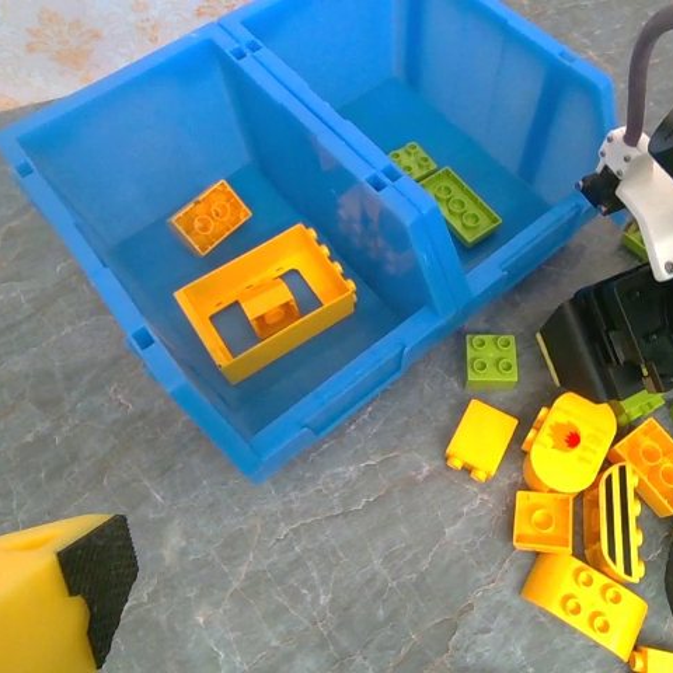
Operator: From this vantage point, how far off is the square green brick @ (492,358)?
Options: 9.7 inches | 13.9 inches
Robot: 13.9 inches
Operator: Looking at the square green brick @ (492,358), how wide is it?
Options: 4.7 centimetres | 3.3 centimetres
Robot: 3.3 centimetres
